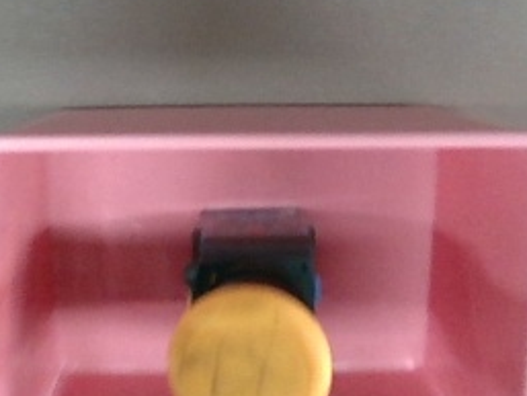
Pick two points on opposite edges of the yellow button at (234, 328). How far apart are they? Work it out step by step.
Actual size ≈ 3.5 cm
Edges: (177, 328), (322, 328)
Size in pixels = 322 - 177 = 145 px
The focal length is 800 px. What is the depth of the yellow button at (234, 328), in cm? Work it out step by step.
Distance = focal length · actual size / size in pixels = 800 · 3.5 / 145 = 19.3 cm
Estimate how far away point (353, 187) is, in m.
0.260
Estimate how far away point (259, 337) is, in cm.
18.6
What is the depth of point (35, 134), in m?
0.195
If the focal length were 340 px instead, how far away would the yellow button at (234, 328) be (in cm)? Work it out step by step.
Distance = focal length · actual size / size in pixels = 340 · 3.5 / 145 = 8.2 cm
